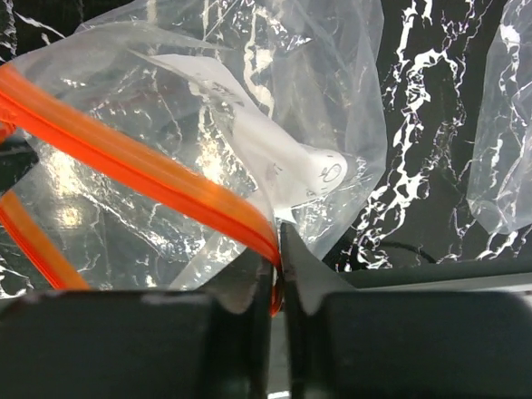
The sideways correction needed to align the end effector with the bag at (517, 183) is 24.5 cm to the right.
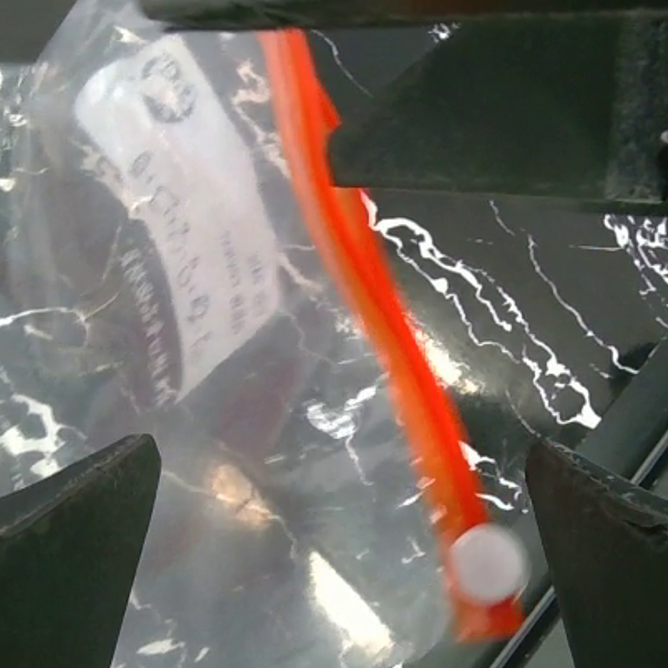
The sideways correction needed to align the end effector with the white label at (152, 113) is 8.9 cm to the left.
